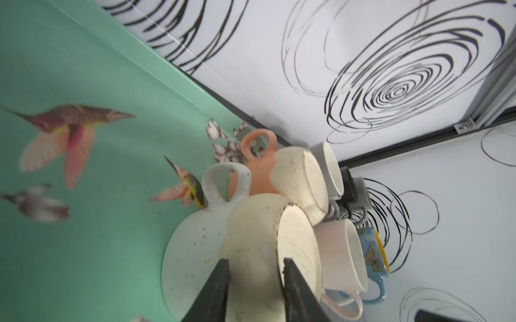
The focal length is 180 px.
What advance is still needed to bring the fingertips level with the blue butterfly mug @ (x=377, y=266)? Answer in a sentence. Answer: In the pointing direction, the distance still to close between the jaws and the blue butterfly mug @ (x=377, y=266) is 0.153m.
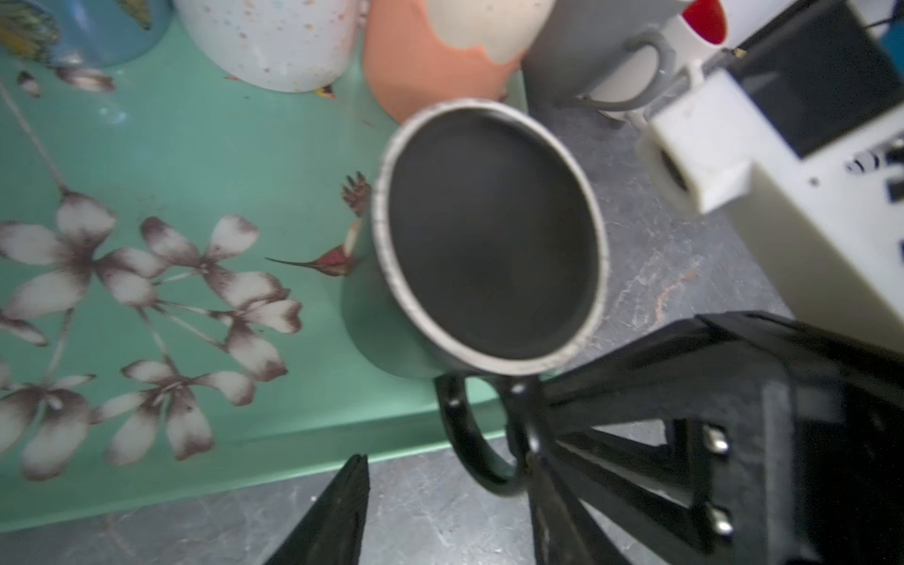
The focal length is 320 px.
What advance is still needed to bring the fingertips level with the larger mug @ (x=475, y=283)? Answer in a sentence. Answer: In the pointing direction, the distance still to close between the jaws and the larger mug @ (x=475, y=283) is 0.019m.
